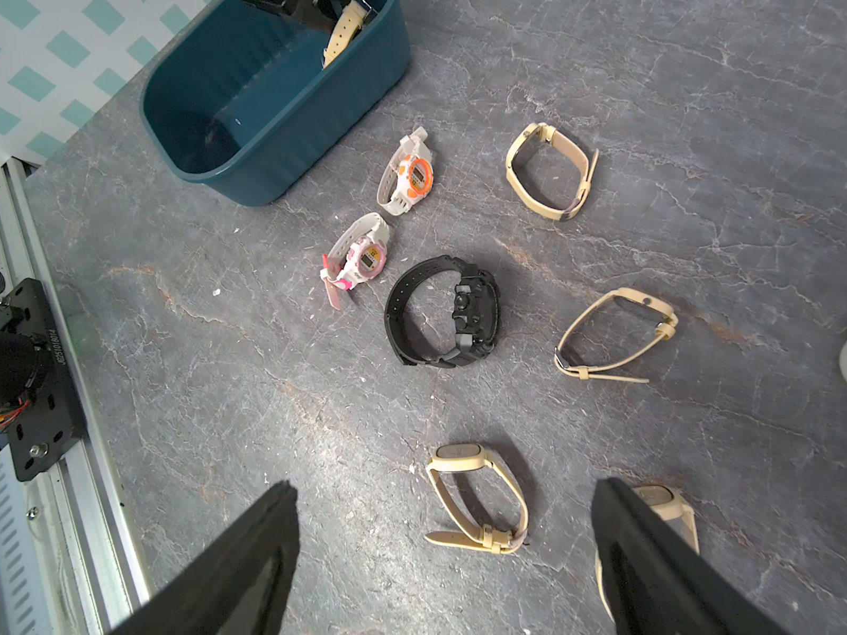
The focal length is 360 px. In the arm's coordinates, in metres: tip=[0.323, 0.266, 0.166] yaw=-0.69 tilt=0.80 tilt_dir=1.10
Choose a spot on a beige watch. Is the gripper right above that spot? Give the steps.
Beige watch: at (478, 506)
Going straight down, the gripper lands at: (491, 465)
Gap right in the image: about -0.011 m
Gap up in the image: about -0.026 m
Image right, in the arm's axes = (cos(yaw), sin(yaw)) = (cos(-0.69), sin(-0.69)) = (0.771, -0.637)
Image up, in the arm's axes = (-sin(yaw), cos(yaw)) = (0.637, 0.771)
Move = gap right * image right + gap up * image up = -0.011 * (0.771, -0.637) + (-0.026) * (0.637, 0.771) = (-0.025, -0.013) m
New position = tip + move = (0.323, 0.266) + (-0.025, -0.013) = (0.298, 0.253) m
Distance to move = sqrt((-0.025)^2 + (-0.013)^2) = 0.028 m
Lined up (within 0.02 m)? 0.028 >= 0.02, so no
